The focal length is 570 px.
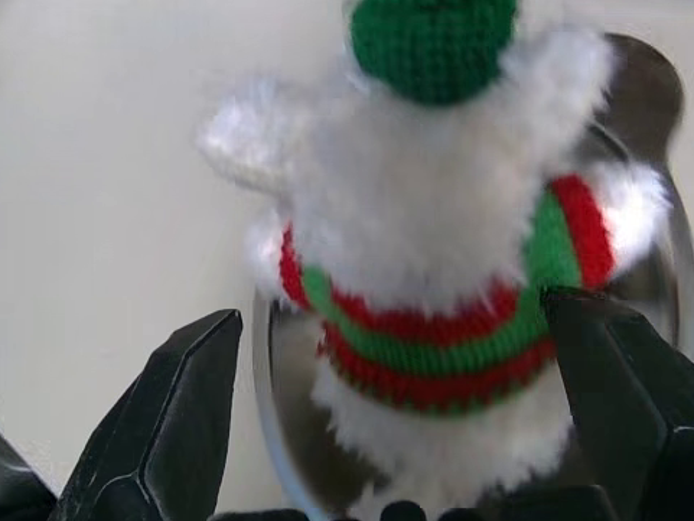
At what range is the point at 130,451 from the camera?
0.07 meters

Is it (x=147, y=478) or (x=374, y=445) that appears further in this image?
(x=374, y=445)

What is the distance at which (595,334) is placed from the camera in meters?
0.09

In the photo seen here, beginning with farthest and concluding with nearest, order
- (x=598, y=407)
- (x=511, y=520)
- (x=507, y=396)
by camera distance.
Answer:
(x=507, y=396) → (x=598, y=407) → (x=511, y=520)

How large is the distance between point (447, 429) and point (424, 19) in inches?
3.22

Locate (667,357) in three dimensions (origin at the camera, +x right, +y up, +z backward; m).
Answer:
(0.043, -0.013, -0.077)

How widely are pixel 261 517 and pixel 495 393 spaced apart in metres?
0.07

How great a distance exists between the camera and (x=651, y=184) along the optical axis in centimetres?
12.6

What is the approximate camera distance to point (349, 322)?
11.7 centimetres

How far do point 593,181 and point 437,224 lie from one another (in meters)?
0.04

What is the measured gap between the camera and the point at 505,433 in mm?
123

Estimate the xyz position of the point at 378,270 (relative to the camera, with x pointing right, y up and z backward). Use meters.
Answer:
(0.006, -0.002, -0.107)

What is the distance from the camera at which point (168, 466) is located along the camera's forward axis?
68 millimetres

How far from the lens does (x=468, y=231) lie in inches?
3.98

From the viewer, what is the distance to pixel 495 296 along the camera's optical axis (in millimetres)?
108

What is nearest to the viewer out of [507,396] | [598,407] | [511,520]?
[511,520]

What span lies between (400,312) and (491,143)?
3.6cm

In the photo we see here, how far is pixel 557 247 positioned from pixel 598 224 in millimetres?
12

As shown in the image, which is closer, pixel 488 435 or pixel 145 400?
pixel 145 400

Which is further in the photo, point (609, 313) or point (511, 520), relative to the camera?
point (609, 313)

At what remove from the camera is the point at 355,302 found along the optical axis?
113 millimetres

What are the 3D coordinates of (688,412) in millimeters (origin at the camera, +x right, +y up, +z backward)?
(41, -18, -69)
